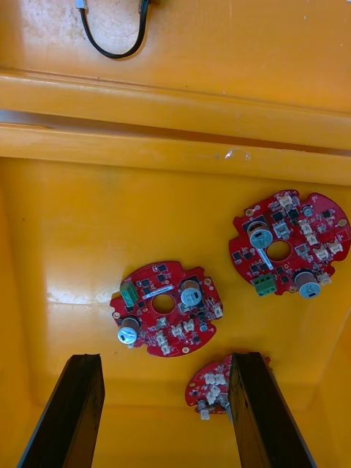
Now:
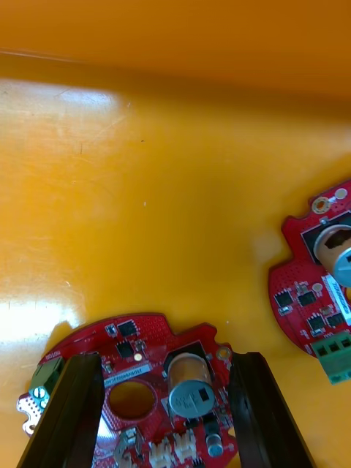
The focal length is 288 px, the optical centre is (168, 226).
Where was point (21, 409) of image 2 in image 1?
[111, 305]
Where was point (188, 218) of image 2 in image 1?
[190, 217]
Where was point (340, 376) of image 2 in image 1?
[263, 292]
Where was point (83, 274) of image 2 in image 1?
[143, 242]
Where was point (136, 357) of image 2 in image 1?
[166, 282]
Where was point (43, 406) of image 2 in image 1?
[124, 300]
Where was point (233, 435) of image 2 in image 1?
[213, 324]
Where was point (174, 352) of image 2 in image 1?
[184, 280]
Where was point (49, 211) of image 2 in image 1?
[130, 214]
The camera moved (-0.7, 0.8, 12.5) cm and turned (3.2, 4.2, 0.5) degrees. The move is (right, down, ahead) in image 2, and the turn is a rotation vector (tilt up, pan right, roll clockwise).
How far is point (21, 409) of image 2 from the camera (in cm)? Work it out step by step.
Same point in image 1: (111, 305)
Lens distortion: small
Corrected for the turn = (111, 305) rotated by (-3.2, -4.2, -0.5) degrees = (88, 325)
Disparity in y = 325 − 409 = -84 px
Pixels from centre = 325 − 226 = 99 px
Depth = (focal length × move down − pixels from centre × move ahead) / disparity = (288 × 0.8 − 99 × 12.5) / (-84) = (230.4 − 1237.5) / (-84) = -1007.1 / (-84) = 12.0 cm
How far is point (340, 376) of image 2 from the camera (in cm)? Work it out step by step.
Same point in image 1: (263, 292)
Lens distortion: small
Corrected for the turn = (263, 292) rotated by (-3.2, -4.2, -0.5) degrees = (242, 307)
Disparity in x = 242 − 340 = -98 px
Pixels from centre = 242 − 168 = 74 px
Depth = (focal length × move right − pixels from centre × move ahead) / disparity = (288 × (-0.7) − 74 × 12.5) / (-98) = (-201.6 − 925) / (-98) = -1126.6 / (-98) = 11.5 cm
